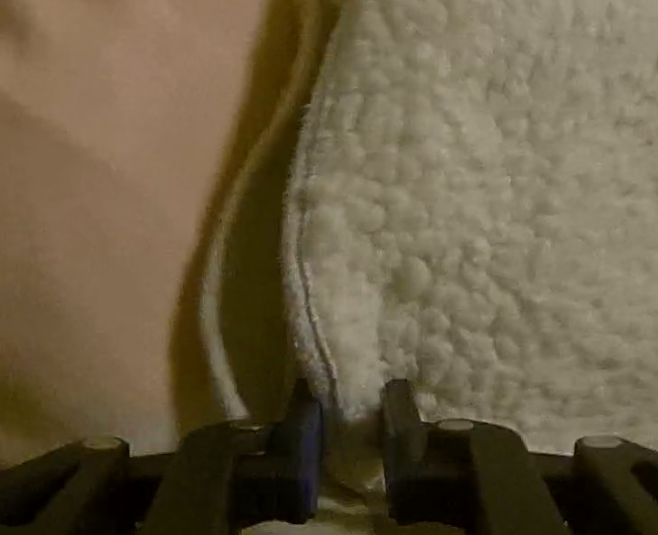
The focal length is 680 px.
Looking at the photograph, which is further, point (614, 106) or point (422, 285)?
point (614, 106)

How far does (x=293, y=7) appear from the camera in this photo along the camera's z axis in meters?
0.179

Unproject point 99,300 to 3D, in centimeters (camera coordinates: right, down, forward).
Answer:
(-5.6, 0.8, 15.7)

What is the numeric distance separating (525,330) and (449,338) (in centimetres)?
2.3

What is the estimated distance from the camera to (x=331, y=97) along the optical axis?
0.152 m

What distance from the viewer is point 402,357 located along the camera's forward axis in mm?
151

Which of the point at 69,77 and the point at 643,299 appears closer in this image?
the point at 69,77

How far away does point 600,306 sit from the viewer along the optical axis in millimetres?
175

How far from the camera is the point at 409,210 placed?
6.01 inches

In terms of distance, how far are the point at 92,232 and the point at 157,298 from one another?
2.3 cm

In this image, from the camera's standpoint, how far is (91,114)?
0.159 m

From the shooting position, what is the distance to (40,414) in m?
0.160

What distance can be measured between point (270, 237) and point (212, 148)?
2.8 cm

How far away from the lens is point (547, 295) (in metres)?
0.167

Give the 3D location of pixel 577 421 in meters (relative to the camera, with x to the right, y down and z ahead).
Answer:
(0.066, 0.042, 0.171)

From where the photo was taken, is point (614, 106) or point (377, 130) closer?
point (377, 130)

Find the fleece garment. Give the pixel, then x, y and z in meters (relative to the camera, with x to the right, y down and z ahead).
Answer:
(547, 162), at (0.057, -0.027, 0.171)

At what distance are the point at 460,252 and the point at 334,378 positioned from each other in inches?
1.70
